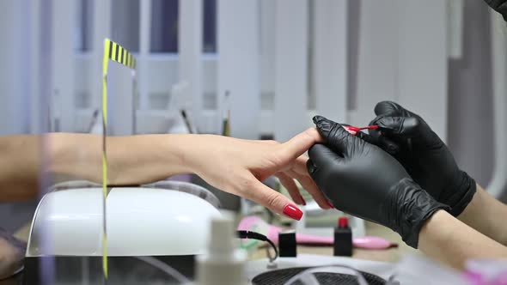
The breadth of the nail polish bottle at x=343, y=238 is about 24 millimetres.
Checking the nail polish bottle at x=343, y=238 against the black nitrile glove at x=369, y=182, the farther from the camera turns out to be the nail polish bottle.
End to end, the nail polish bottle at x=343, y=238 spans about 55 millimetres.
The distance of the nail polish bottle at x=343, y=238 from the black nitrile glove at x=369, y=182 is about 257 millimetres.
